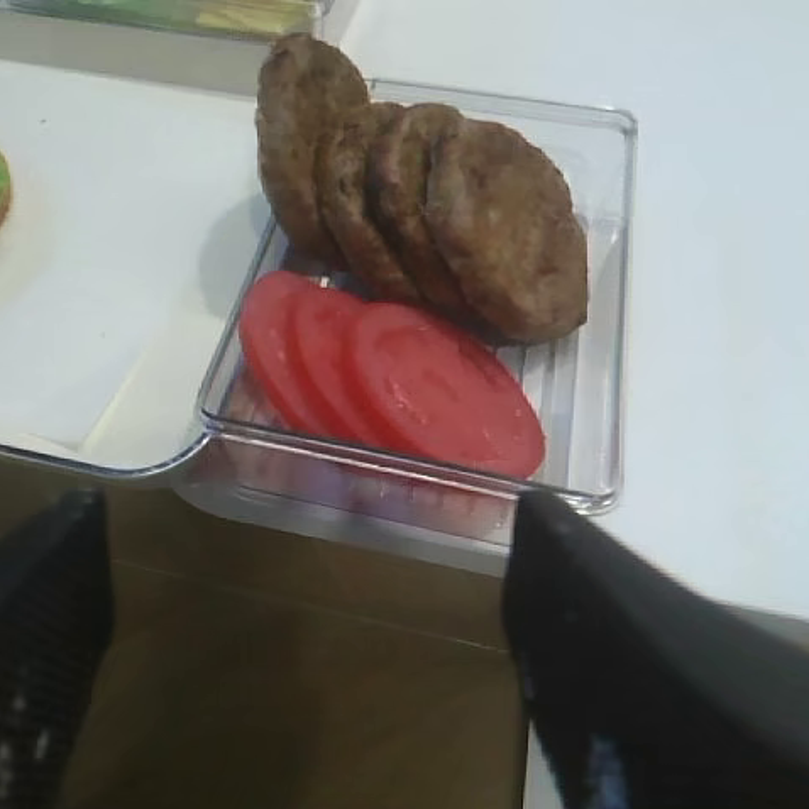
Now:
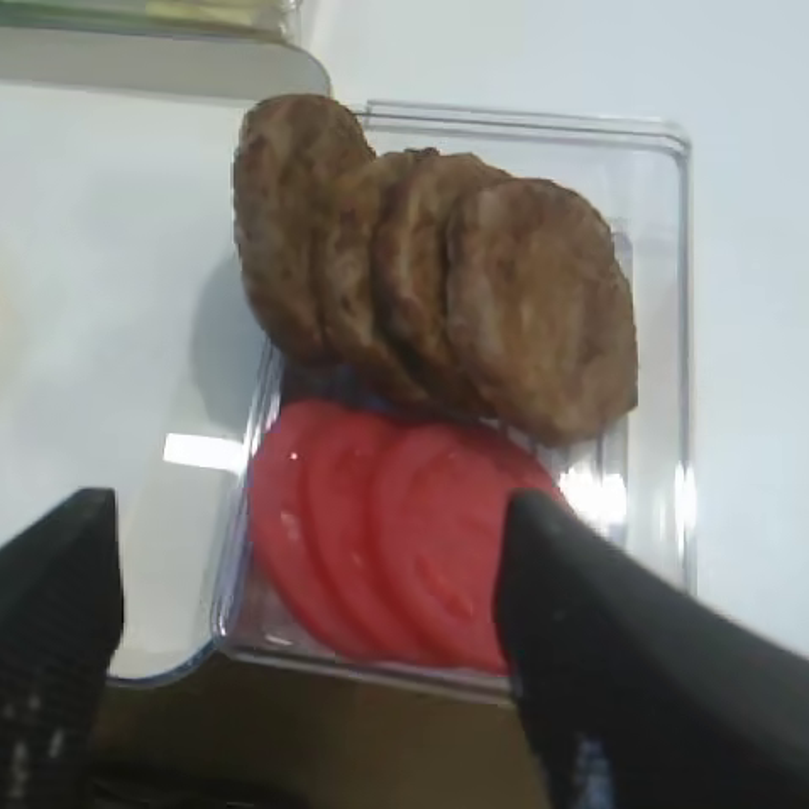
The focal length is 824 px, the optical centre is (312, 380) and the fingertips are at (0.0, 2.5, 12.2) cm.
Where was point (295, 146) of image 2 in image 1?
[313, 68]
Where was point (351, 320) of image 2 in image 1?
[345, 199]
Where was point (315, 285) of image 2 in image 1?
[318, 174]
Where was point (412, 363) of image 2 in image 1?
[393, 244]
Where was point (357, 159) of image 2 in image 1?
[361, 101]
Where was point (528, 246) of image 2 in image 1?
[499, 172]
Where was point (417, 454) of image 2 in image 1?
[391, 318]
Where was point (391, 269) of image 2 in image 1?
[383, 163]
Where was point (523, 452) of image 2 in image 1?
[485, 350]
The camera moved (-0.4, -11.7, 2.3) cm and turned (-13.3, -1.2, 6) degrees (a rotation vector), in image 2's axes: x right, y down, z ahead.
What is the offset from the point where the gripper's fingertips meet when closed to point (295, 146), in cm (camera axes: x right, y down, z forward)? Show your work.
Same point in image 1: (313, 68)
Lens distortion: small
Corrected for the turn = (313, 68) rotated by (13.3, 1.2, -6) degrees = (284, -175)
Disparity in y = -175 - 146 = -321 px
Pixels from centre = -175 - 380 = -555 px
Depth = (focal length × move down - pixels from centre × move ahead) / disparity = (824 × (-11.7) - (-555) × 2.3) / (-321) = (-9640.8 - (-1276.5)) / (-321) = -8364.3 / (-321) = 26.1 cm
Right of the camera = (x - centre x) × depth / focal length = (295 - 312) × 26.1 / 824 = -0.5 cm
Down from the camera = (y - centre y) × depth / focal length = (146 - 380) × 26.1 / 824 = -7.4 cm
From the fingertips = (right, down, depth) - fingertips = (-0.5, -7.4, 26.1) - (0.0, 2.5, 12.2) = (-0.5, -9.9, 13.9) cm
Between the fingers? no
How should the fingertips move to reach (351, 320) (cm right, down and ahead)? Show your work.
Same point in image 1: (345, 199)
Lens distortion: small
Corrected for the turn = (345, 199) rotated by (13.3, 1.2, -6) degrees = (335, -20)
Disparity in y = -20 - 320 = -340 px
Pixels from centre = -20 - 380 = -400 px
Depth = (focal length × move down - pixels from centre × move ahead) / disparity = (824 × (-11.7) - (-400) × 2.3) / (-340) = (-9640.8 - (-920)) / (-340) = -8720.8 / (-340) = 25.6 cm
Right of the camera = (x - centre x) × depth / focal length = (351 - 312) × 25.6 / 824 = 1.2 cm
Down from the camera = (y - centre y) × depth / focal length = (320 - 380) × 25.6 / 824 = -1.9 cm
From the fingertips = (right, down, depth) - fingertips = (1.2, -1.9, 25.6) - (0.0, 2.5, 12.2) = (1.2, -4.4, 13.4) cm
Between the fingers? no
